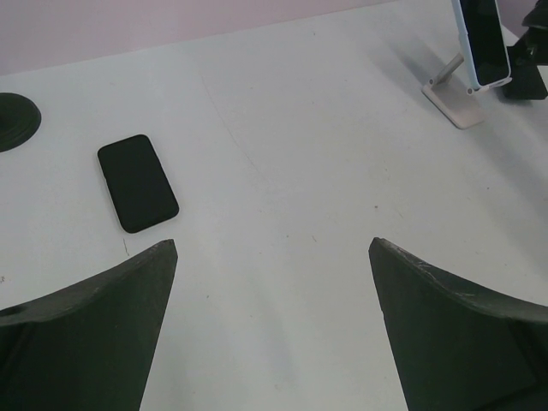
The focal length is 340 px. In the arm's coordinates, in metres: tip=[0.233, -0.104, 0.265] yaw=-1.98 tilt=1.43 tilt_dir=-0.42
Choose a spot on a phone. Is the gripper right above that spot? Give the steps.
Phone: at (139, 188)
Spot straight below the gripper: (263, 346)
Offset right in the picture: about -0.169 m
Offset up in the picture: about 0.195 m
Picture right, in the arm's axes = (cos(yaw), sin(yaw)) = (cos(-1.98), sin(-1.98)) = (-0.398, -0.917)
Picture up, in the arm's axes = (-sin(yaw), cos(yaw)) = (0.917, -0.398)
Move = offset right * picture right + offset up * picture up = -0.169 * (-0.398, -0.917) + 0.195 * (0.917, -0.398) = (0.246, 0.077) m
New position = tip + move = (0.233, -0.104) + (0.246, 0.077) = (0.479, -0.027) m
Length of the move = sqrt(0.246^2 + 0.077^2) = 0.258 m
Lined up (within 0.02 m)? 0.258 >= 0.02, so no
